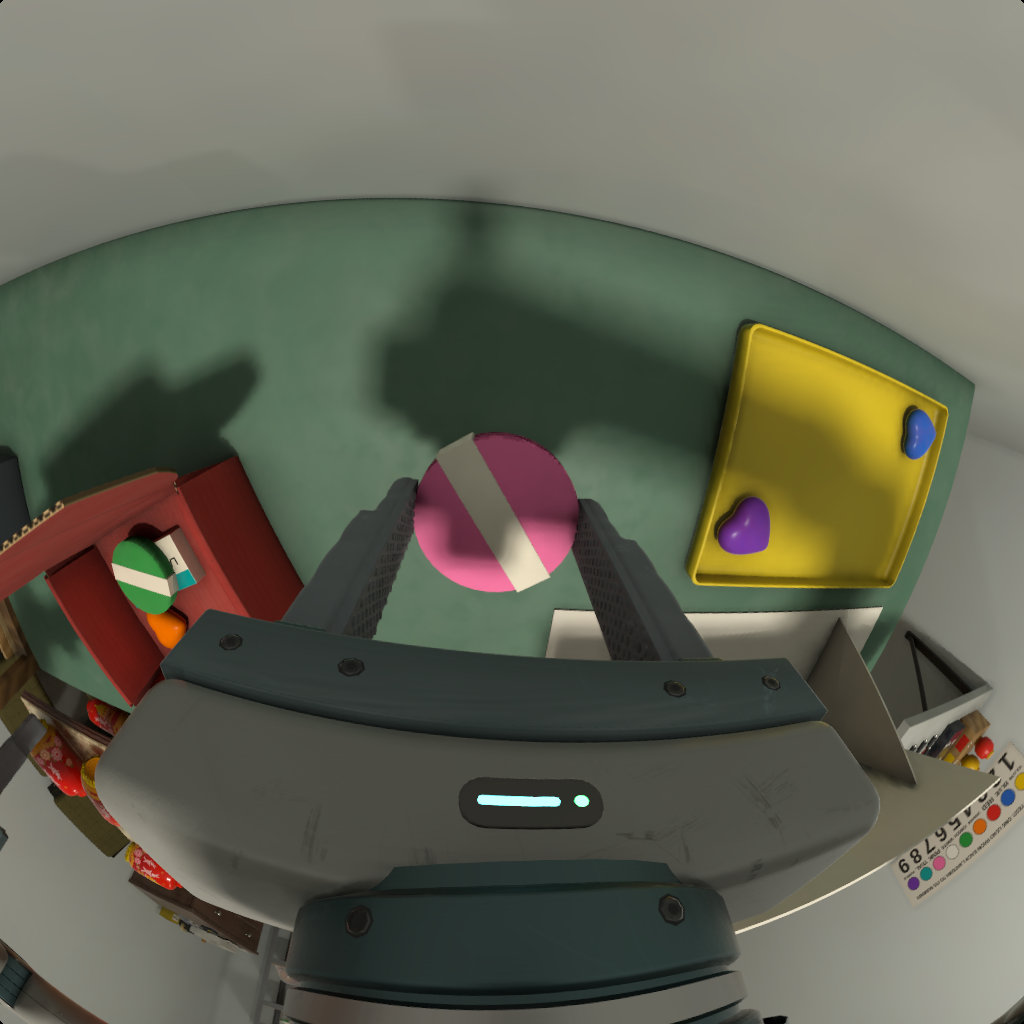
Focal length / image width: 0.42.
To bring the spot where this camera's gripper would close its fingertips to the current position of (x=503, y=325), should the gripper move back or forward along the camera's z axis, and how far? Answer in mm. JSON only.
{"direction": "forward", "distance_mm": 63}

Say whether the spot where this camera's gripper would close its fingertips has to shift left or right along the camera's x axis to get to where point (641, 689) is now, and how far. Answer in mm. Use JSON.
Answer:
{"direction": "right", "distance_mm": 31}

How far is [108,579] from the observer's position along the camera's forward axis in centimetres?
31.5

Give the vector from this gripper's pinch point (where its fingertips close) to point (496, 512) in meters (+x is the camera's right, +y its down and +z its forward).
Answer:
(0.001, 0.000, -0.013)

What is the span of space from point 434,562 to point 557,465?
0.074 m

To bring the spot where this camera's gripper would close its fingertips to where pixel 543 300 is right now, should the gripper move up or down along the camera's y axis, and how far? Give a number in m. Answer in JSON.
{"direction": "up", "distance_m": 0.140}

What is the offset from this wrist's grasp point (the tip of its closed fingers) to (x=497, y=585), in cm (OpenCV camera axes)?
(0.1, 3.6, 0.2)

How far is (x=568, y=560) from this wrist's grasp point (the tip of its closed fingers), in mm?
145

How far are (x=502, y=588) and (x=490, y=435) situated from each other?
0.074 meters

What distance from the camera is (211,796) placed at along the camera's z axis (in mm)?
37

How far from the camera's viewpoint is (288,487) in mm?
304

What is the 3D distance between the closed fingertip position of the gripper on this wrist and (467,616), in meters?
0.171

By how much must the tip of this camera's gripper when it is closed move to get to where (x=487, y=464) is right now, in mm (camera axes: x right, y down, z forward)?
(-3, -20, -21)

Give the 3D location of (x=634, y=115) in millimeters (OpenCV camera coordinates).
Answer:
(46, -150, 111)

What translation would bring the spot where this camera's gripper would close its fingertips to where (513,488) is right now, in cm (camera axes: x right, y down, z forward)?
(0.8, -1.0, -1.6)

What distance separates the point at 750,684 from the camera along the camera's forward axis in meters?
0.075

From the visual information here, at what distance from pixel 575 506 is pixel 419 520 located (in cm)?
7.1

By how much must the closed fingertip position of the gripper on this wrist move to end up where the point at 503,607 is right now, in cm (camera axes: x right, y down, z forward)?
(0.1, 7.9, 14.3)

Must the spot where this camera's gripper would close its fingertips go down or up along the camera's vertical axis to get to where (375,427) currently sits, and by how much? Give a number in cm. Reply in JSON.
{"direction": "up", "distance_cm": 5.9}

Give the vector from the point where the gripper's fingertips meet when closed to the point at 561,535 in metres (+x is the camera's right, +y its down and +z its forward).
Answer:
(0.031, 0.011, -0.007)
